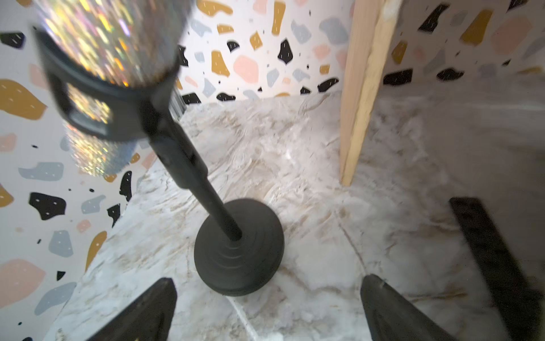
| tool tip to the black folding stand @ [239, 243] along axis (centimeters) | 10.4 |
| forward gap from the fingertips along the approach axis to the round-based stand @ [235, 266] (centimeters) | 8.3 |
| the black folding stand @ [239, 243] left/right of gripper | left |
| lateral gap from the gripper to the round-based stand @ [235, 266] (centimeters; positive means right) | -3.6 |
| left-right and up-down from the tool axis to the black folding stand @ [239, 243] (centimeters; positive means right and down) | (-3.5, 7.5) |
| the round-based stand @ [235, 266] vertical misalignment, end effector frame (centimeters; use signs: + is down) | 8.7 |
